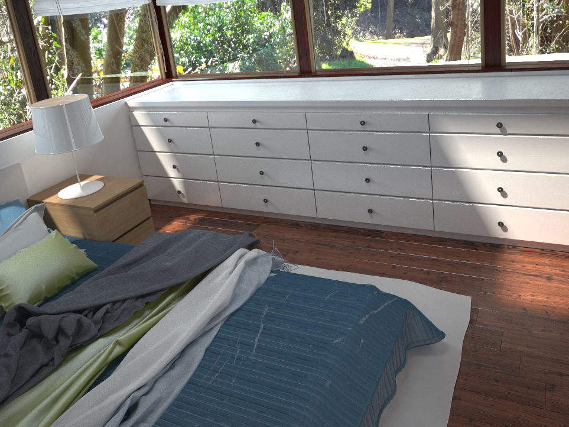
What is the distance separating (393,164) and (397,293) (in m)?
0.81

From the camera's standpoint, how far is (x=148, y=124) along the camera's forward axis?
3917mm

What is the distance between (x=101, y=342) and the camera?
211cm

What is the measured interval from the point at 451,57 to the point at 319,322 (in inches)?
84.8

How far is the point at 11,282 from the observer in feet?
8.01

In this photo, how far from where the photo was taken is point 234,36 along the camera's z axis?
405 centimetres

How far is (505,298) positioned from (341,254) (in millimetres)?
941

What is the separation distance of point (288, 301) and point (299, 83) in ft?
6.48

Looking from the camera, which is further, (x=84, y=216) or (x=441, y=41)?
(x=441, y=41)

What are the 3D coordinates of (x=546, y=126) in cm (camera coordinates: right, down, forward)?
(136, -45, 266)

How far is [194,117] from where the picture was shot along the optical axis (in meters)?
3.68

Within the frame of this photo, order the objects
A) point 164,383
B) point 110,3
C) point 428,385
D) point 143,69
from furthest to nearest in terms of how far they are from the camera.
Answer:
point 143,69 → point 110,3 → point 428,385 → point 164,383

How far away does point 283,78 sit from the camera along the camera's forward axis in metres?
3.90

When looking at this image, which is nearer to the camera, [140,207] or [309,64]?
[140,207]

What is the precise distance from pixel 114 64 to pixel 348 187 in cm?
212

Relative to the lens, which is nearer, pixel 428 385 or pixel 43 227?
pixel 428 385

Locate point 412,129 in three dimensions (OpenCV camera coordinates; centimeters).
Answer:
(75, -49, 299)

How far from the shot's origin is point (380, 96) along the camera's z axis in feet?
10.1

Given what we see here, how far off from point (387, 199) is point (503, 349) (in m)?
1.17

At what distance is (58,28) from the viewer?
3.45 m

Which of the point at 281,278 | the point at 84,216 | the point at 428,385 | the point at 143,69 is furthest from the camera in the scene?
the point at 143,69

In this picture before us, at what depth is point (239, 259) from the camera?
8.28 ft

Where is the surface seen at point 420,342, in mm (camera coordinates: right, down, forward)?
(579, 537, 2327)
